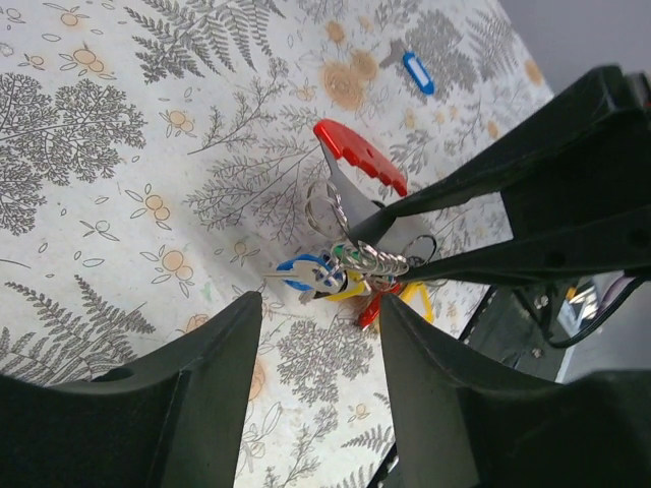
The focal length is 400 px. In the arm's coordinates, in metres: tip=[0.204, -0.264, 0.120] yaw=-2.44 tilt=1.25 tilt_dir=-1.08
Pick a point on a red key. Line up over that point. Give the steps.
Red key: pixel (344, 142)
Where the gripper would land: (222, 327)
Offset right in the picture ≈ 0.027 m
Offset up in the picture ≈ 0.087 m
Picture right, in the arm's axes = (cos(yaw), sin(yaw)) = (cos(-2.44), sin(-2.44)) = (-0.764, -0.645)
Picture up, in the arm's axes = (-sin(yaw), cos(yaw)) = (0.645, -0.764)
Move = offset right × picture right + offset up × picture up = 0.027 × (-0.764, -0.645) + 0.087 × (0.645, -0.764) = (0.035, -0.084) m
Goal = tip + move = (0.204, -0.264) + (0.035, -0.084) = (0.239, -0.348) m
Distance to move = √(0.035² + (-0.084)²) = 0.091 m
Lined up already (within 0.02 m)? 0.091 ≥ 0.02, so no
